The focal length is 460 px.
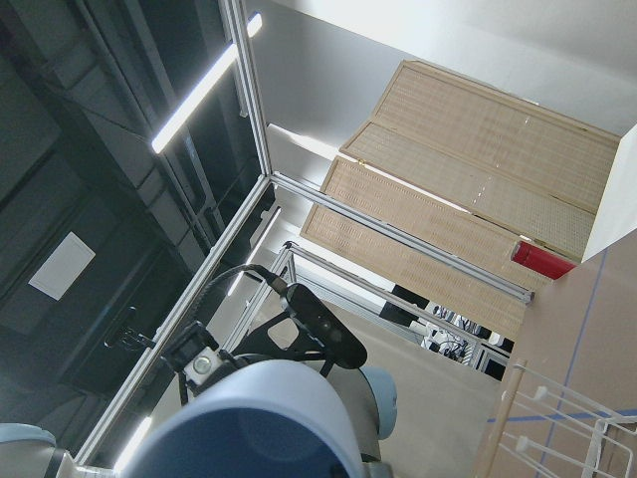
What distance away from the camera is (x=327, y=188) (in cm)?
196.3

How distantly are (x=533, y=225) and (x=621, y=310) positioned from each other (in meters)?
1.125

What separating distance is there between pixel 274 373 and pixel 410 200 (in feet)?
5.950

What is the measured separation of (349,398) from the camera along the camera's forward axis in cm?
42.1

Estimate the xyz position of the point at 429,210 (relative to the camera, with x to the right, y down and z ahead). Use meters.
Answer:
(0.457, -0.110, 1.895)

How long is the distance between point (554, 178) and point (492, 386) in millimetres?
983

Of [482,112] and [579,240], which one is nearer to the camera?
[579,240]

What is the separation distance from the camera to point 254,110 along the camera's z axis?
4.128 ft

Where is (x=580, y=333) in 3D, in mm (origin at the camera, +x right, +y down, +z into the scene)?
(544, 199, 951)

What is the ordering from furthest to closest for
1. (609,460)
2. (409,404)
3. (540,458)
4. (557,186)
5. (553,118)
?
(553,118) → (557,186) → (409,404) → (540,458) → (609,460)

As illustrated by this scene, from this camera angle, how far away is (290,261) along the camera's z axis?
2.166 m

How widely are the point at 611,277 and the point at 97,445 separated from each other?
4.123ft

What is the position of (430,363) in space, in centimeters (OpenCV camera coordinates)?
(45.1, 51.1, 185.3)

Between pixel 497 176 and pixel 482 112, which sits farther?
pixel 482 112

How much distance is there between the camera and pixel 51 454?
60.8 centimetres

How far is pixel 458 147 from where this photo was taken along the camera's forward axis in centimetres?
215.8

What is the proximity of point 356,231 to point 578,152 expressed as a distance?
1133 millimetres

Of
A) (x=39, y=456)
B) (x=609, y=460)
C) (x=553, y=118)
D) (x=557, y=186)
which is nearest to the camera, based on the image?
(x=39, y=456)

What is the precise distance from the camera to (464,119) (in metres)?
2.217

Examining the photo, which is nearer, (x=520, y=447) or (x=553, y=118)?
(x=520, y=447)

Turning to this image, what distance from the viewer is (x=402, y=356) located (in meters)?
1.870

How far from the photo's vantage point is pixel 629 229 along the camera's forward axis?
3.893 ft

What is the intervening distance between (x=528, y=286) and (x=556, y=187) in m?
0.583
